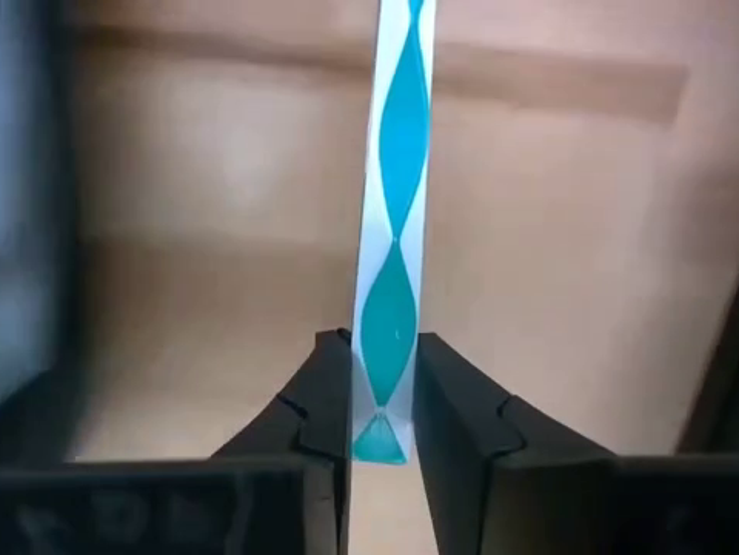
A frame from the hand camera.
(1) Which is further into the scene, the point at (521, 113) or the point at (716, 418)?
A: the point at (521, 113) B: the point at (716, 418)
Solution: B: the point at (716, 418)
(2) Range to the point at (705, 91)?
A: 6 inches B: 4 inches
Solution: B: 4 inches
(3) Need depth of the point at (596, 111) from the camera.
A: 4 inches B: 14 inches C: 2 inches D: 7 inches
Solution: A: 4 inches
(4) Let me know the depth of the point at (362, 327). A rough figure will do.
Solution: 4 inches
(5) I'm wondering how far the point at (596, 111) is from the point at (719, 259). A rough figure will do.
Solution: 2 inches
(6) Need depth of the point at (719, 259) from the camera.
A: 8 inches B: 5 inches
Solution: B: 5 inches
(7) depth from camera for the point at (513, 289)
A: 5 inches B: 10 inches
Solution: A: 5 inches
